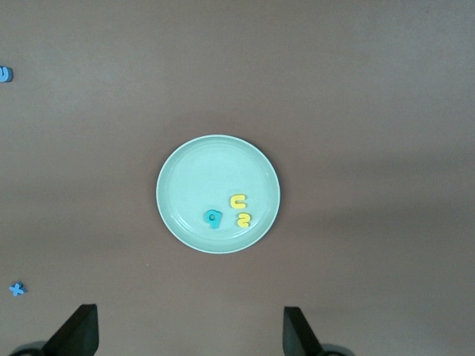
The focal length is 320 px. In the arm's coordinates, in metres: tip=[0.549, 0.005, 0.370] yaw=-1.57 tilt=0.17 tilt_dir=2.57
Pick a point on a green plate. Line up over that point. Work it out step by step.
Green plate: pixel (189, 160)
Going straight down, the gripper lands at: (226, 176)
Error right in the image ~ -0.060 m
Error up in the image ~ 0.027 m
Image right, in the arm's axes = (cos(yaw), sin(yaw)) = (cos(-1.57), sin(-1.57)) = (0.001, -1.000)
Image up, in the arm's axes = (-sin(yaw), cos(yaw)) = (1.000, 0.001)
Move = error right * image right + error up * image up = -0.060 * (0.001, -1.000) + 0.027 * (1.000, 0.001) = (0.027, 0.060) m
Goal = tip + move = (0.549, 0.005) + (0.027, 0.060) = (0.576, 0.065) m
Length of the move = sqrt(0.027**2 + 0.060**2) = 0.066 m
Lined up already (within 0.02 m)? 0.066 >= 0.02, so no
